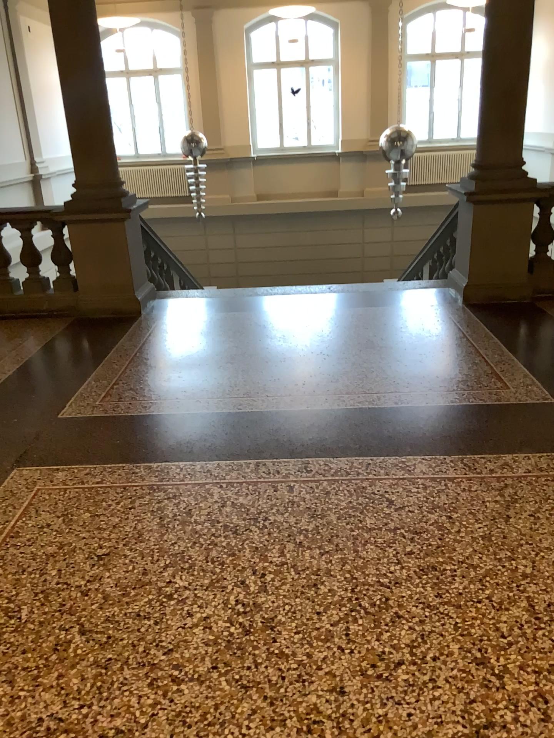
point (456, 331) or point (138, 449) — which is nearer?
point (138, 449)

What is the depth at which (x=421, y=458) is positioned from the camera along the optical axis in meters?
2.83

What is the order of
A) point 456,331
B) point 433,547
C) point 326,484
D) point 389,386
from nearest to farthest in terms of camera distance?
1. point 433,547
2. point 326,484
3. point 389,386
4. point 456,331

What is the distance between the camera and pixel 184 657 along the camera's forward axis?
5.98 ft

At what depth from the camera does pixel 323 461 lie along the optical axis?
9.34ft

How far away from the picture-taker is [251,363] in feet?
13.4

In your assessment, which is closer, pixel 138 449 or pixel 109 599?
pixel 109 599

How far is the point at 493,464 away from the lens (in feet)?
8.99

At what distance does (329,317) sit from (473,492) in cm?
256

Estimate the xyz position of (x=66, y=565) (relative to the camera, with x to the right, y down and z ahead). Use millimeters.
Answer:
(-766, 747, 2238)

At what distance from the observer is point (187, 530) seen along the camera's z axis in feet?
7.89

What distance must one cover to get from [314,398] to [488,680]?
197 centimetres

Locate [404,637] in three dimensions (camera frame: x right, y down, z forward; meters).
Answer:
(0.39, 0.84, 1.85)

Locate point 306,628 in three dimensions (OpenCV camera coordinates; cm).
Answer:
(9, 83, 191)

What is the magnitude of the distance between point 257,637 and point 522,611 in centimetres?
84

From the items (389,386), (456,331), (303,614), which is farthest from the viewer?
(456,331)

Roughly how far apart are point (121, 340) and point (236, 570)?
288 centimetres

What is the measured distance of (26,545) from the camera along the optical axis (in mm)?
2367

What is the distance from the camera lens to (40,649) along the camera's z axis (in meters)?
1.89

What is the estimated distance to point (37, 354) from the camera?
4453 millimetres

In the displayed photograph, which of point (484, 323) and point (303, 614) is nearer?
point (303, 614)

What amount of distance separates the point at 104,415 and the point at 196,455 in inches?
30.3

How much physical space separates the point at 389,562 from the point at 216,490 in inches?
33.0
